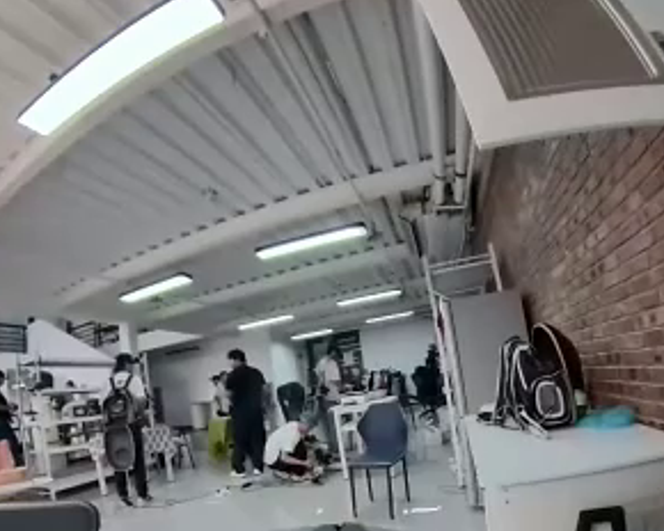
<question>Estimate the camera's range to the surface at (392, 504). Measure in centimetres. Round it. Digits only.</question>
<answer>204</answer>
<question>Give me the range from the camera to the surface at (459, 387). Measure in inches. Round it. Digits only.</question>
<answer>83</answer>
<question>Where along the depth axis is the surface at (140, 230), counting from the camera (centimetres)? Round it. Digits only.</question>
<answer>347</answer>
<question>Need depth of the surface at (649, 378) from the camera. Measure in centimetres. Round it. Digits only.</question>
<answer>84</answer>
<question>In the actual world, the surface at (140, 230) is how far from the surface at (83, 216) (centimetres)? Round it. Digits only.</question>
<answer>62</answer>
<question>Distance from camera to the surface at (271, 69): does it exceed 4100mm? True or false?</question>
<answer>false</answer>
